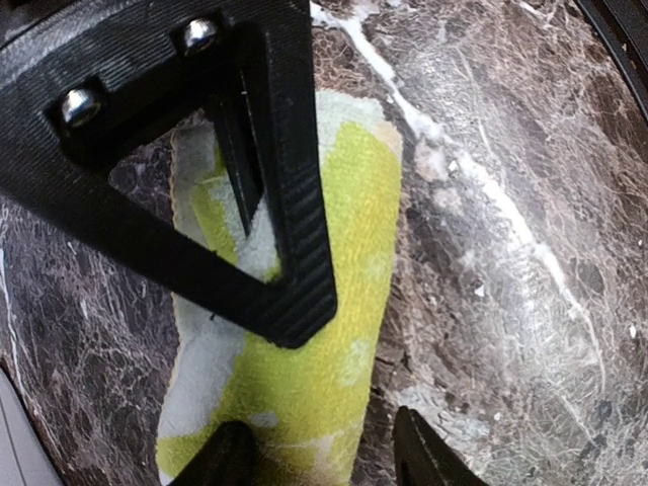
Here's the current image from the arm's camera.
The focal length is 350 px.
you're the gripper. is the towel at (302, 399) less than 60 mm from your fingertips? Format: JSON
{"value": true}
